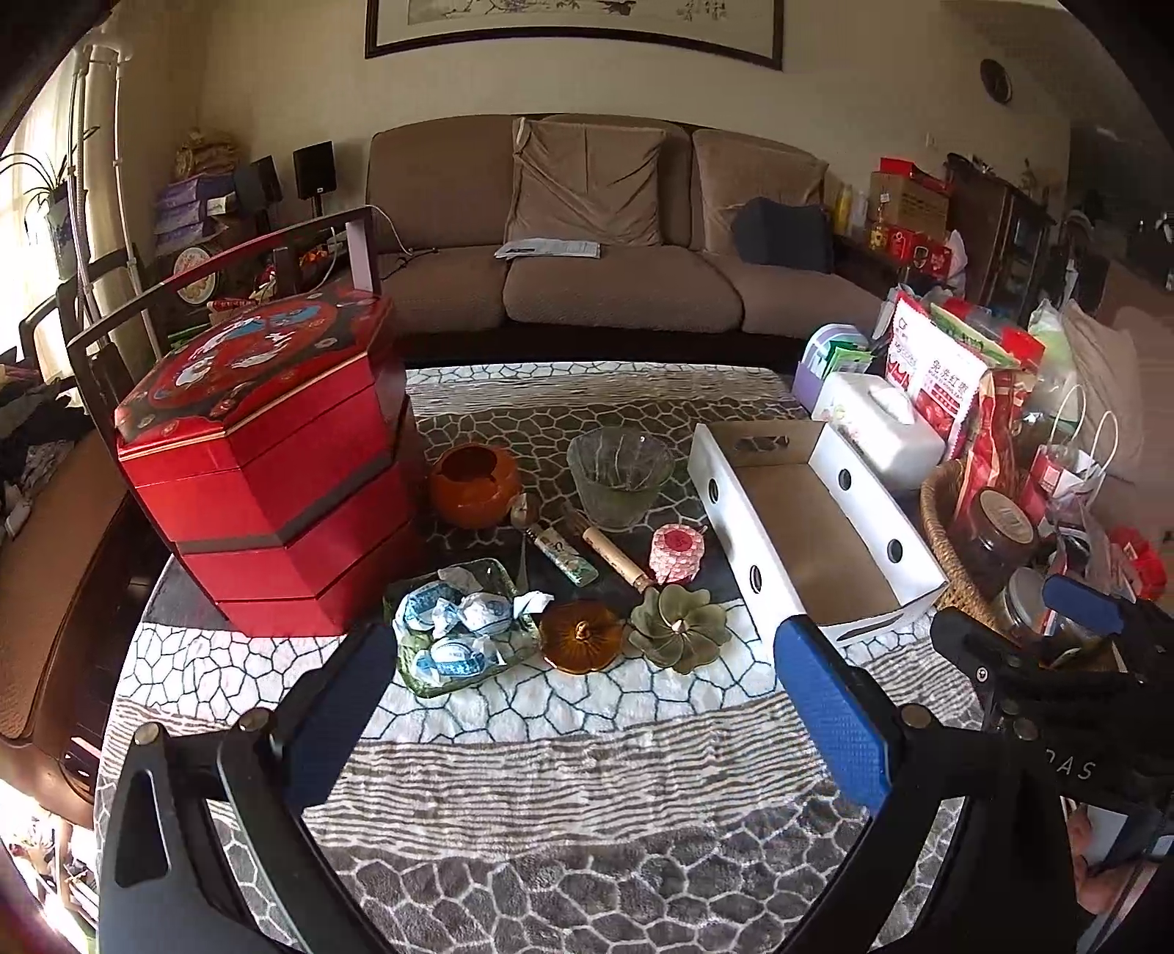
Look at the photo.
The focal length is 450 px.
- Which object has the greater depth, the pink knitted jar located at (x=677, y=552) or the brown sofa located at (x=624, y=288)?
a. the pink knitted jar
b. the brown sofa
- b.
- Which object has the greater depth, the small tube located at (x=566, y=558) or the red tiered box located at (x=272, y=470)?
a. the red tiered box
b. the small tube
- b.
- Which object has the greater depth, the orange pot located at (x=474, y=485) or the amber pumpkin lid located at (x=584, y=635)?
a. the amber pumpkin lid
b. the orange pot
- b.
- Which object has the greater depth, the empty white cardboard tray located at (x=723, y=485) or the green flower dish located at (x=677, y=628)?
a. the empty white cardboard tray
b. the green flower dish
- a.
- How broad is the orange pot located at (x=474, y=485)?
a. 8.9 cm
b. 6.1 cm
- a.
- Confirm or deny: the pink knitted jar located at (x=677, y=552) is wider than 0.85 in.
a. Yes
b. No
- a.
